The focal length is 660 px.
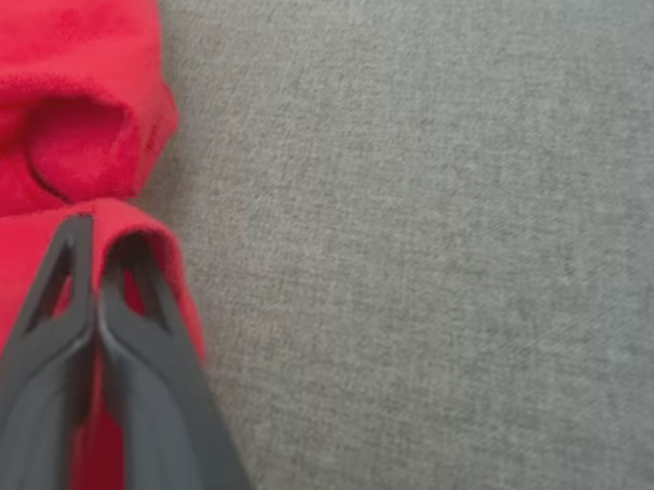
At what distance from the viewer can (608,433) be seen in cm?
13.6

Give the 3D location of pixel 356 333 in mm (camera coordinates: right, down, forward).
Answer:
(6, 18, 145)

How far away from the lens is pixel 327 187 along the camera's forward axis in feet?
0.56

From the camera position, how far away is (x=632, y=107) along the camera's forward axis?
0.19 metres

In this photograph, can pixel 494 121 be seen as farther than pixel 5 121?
Yes

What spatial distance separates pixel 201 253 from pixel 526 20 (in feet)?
0.41

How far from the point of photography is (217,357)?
0.14 m

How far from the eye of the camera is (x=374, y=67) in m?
0.20

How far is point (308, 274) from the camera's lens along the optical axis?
154 millimetres

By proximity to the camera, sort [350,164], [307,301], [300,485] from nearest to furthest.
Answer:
[300,485], [307,301], [350,164]

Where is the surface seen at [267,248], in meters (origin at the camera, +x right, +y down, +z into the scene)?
(-0.014, 0.001, 0.158)

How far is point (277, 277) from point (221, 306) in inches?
0.58

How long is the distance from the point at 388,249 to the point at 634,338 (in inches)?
1.90

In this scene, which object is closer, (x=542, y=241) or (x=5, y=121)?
(x=5, y=121)

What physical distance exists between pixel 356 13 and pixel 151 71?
9.8 centimetres

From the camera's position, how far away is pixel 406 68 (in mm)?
201

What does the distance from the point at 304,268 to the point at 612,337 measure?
60 mm

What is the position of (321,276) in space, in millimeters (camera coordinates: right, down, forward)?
(-1, 7, 154)

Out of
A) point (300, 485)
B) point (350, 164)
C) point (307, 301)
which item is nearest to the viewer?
point (300, 485)

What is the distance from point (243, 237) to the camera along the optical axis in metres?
0.16

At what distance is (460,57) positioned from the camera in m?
0.20

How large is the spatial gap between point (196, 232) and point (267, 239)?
0.02 metres

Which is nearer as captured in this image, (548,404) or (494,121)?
(548,404)
